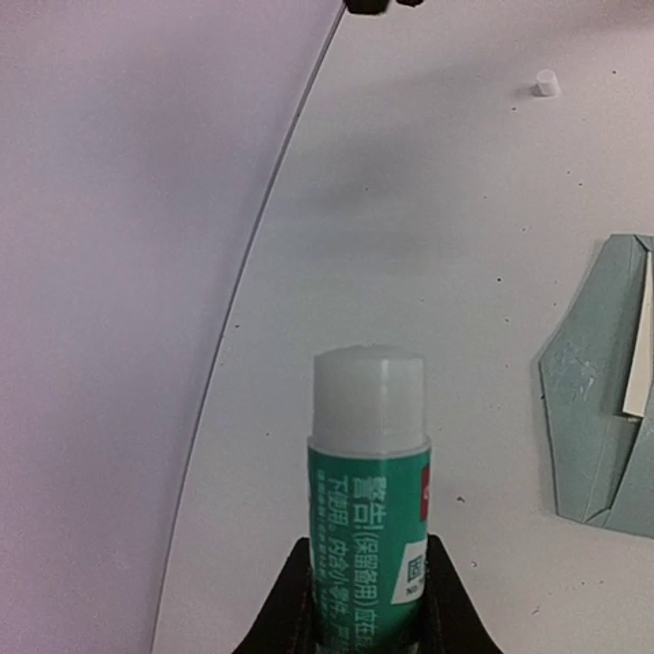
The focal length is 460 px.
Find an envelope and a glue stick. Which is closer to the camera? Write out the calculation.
Envelope: at (650, 364), depth ~ 29.2 cm
Glue stick: at (369, 446), depth ~ 6.3 cm
Depths: 6.3 < 29.2
Closer to the camera: glue stick
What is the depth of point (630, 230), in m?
0.326
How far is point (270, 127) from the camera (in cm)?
60.9
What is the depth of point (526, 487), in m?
0.318
